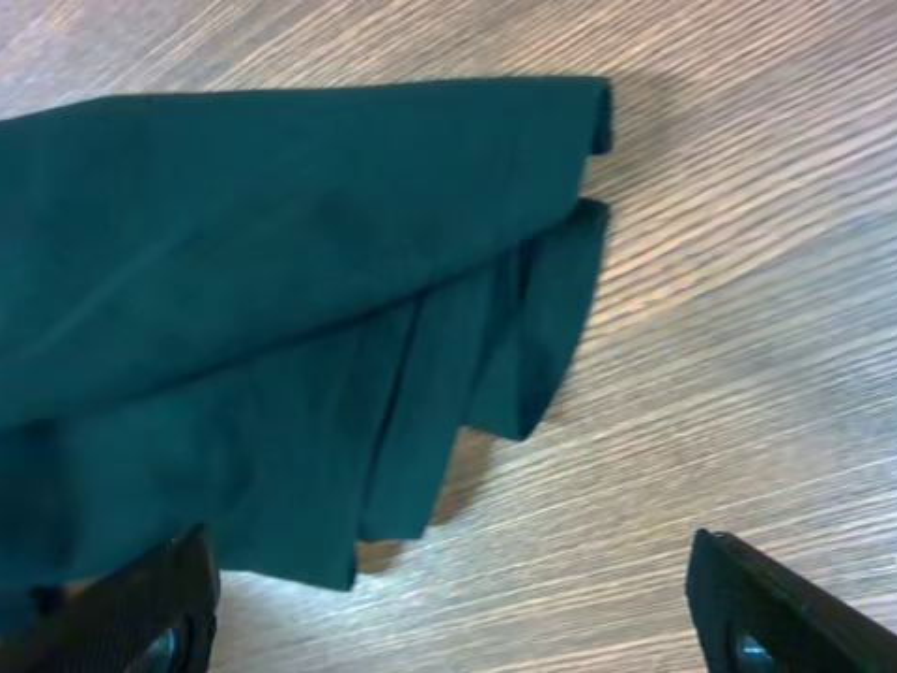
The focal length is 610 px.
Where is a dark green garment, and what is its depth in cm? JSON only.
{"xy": [221, 288], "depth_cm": 20.0}
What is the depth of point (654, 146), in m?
0.183
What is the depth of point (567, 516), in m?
0.199
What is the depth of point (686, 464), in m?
0.187
